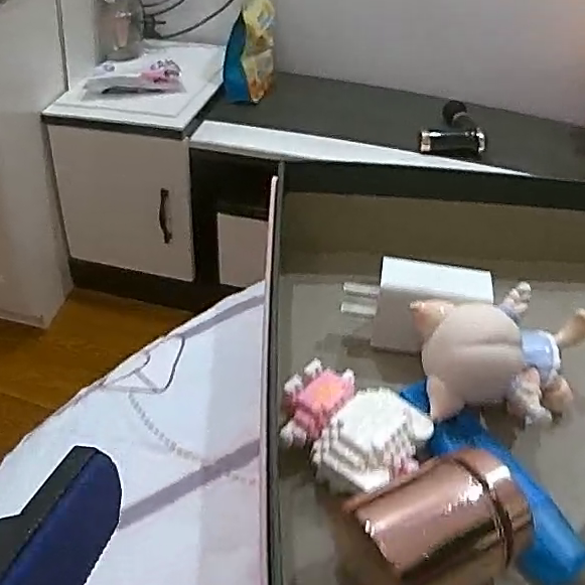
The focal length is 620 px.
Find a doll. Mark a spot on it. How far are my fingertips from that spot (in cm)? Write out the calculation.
Where the fingertips would meet: at (368, 434), depth ≈ 13.1 cm
Doll: at (482, 357), depth ≈ 23.0 cm
Forward = object depth - fingertip depth = 23.0 - 13.1 = 9.9 cm
Right of the fingertips ≈ 4.3 cm
Down from the fingertips ≈ -0.3 cm
Straight-line distance = √(forward² + right² + down²) = √(9.9² + 4.3² + (-0.3)²) = 10.8 cm
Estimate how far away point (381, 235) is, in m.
0.328
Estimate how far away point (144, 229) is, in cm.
117.6
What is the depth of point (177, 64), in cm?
116.3
